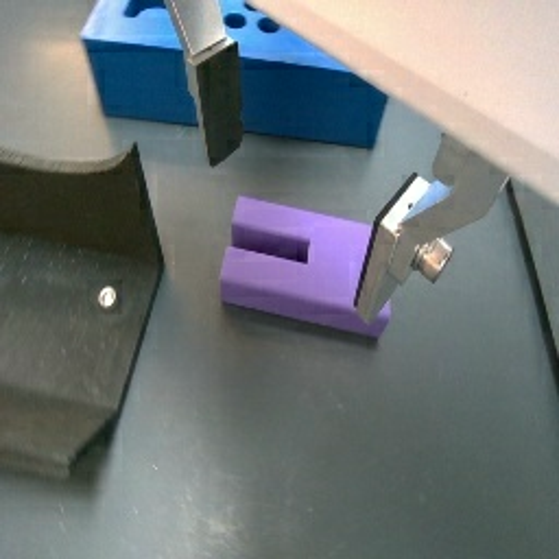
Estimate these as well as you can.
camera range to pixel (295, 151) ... 28 centimeters
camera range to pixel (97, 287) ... 20 centimeters
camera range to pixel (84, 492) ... 16 centimeters
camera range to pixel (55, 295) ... 20 centimeters
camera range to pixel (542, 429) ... 19 centimeters
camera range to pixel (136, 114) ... 28 centimeters
